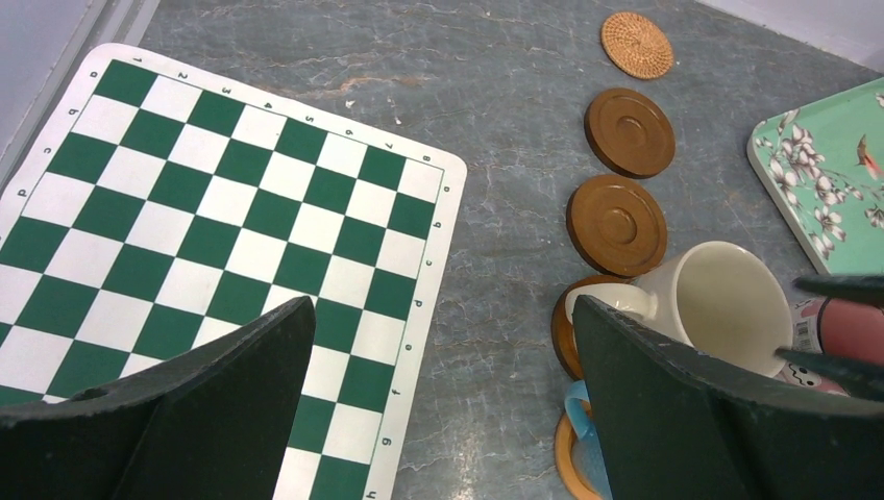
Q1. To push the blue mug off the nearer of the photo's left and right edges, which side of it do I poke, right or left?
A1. left

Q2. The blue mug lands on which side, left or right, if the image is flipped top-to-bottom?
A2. right

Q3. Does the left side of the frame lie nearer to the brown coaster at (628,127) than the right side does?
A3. no

